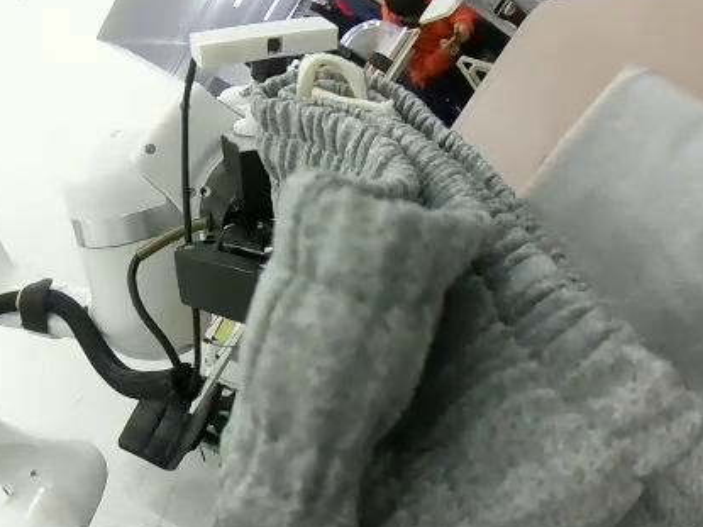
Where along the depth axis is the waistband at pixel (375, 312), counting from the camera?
Approx. 8 cm
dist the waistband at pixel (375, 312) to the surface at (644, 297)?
Approx. 19 cm
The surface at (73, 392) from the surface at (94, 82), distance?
Approx. 203 cm
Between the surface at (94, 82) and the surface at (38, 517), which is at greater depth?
The surface at (94, 82)
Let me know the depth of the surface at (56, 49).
Approx. 363 cm
